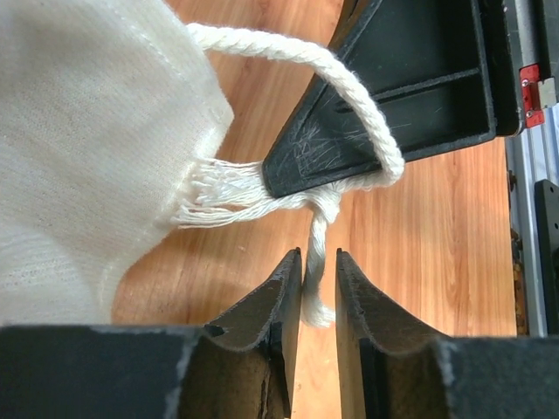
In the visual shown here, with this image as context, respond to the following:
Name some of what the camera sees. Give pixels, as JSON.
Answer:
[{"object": "white cord", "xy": [355, 96]}]

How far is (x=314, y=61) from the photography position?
0.331ft

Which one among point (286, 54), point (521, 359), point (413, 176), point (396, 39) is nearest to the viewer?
point (521, 359)

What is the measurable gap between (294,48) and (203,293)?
0.120 m

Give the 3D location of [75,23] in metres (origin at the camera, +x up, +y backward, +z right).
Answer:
(0.033, -0.070, -0.035)

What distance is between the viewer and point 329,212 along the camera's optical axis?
0.134 meters

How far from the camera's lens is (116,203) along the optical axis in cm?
10.4

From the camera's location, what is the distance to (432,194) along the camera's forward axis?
27.4cm

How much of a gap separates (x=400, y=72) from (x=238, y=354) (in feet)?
0.369

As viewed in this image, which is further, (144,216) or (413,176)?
(413,176)

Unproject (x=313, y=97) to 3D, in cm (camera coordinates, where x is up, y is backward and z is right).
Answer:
(3.7, -12.4, 1.1)

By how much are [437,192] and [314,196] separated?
0.593 ft

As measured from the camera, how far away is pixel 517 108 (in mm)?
114

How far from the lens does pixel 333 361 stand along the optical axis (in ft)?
0.648

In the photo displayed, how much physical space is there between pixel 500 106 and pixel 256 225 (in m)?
0.126

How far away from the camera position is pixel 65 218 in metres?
0.096

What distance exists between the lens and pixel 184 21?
0.720ft
